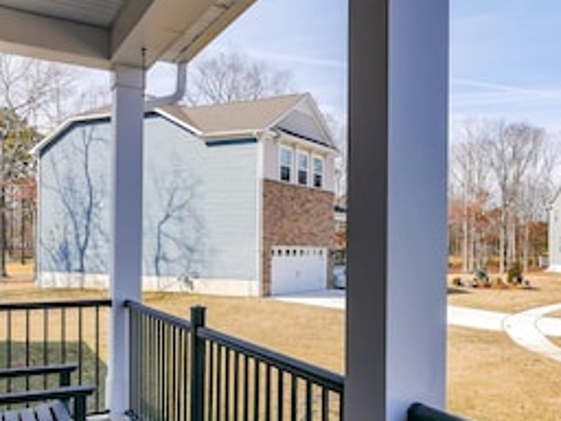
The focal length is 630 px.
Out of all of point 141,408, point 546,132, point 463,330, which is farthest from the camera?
point 463,330

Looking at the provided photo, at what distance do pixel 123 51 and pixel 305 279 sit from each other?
926cm

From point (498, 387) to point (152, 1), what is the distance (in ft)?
17.6

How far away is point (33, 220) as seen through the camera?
1564 centimetres

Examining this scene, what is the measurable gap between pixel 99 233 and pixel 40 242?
5.13 feet

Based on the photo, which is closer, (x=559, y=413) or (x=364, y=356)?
(x=364, y=356)

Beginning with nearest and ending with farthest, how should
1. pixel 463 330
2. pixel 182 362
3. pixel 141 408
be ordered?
pixel 182 362, pixel 141 408, pixel 463 330

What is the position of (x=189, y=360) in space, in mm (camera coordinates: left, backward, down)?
(446, -3260, 769)

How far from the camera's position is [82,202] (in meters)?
14.3

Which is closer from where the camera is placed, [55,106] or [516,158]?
[516,158]

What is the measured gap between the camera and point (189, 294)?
45.3 feet

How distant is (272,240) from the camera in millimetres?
13130

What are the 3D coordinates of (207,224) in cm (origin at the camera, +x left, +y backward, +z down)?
(149, -1387, 34)

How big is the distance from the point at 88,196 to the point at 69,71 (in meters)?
3.03

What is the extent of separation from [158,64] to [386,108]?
358 cm

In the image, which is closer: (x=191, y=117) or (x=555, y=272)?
(x=555, y=272)

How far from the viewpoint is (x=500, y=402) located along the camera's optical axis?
6.13 meters

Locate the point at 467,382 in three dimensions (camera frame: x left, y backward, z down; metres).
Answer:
(-2.21, -7.08, 2.02)

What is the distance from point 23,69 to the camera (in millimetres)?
15169

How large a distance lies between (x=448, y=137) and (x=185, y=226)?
12.7 metres

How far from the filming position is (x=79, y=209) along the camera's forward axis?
46.9 feet

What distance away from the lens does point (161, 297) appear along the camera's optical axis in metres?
13.4

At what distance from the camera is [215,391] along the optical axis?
3.01 m
